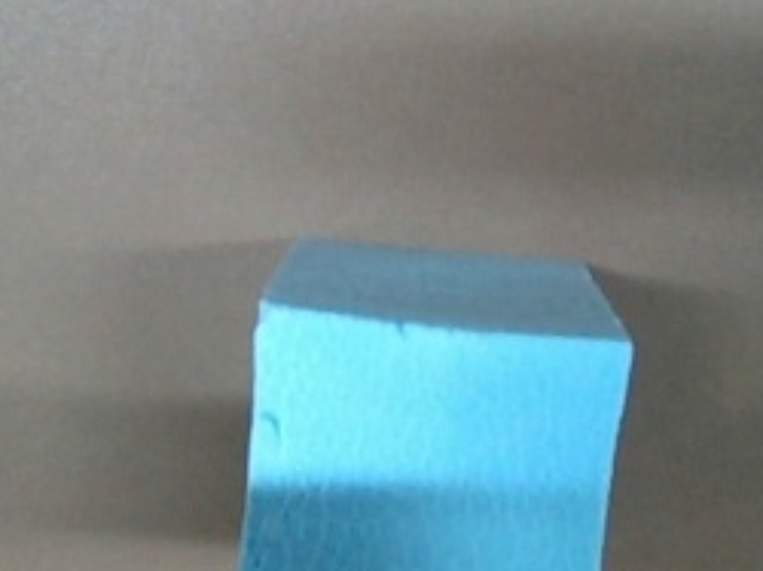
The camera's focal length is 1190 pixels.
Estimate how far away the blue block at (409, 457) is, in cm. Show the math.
Physical span ~ 5.4 cm
Edges: (250, 439), (608, 481)
Span in pixels = sqrt((608 - 250)**2 + (481 - 439)**2) = 360 px
Distance from the camera = focal length * physical span / span in pixels = 1190 * 5.4 / 360 = 17.9 cm
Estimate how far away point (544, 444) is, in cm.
17.8
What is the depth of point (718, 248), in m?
0.237
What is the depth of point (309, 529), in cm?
18.1
